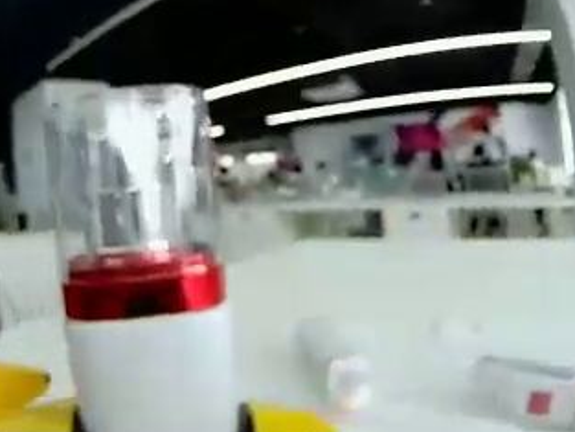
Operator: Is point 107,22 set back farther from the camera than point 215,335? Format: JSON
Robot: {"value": true}
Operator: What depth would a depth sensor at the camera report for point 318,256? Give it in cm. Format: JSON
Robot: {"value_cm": 80.5}
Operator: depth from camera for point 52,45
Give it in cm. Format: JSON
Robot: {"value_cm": 348.2}
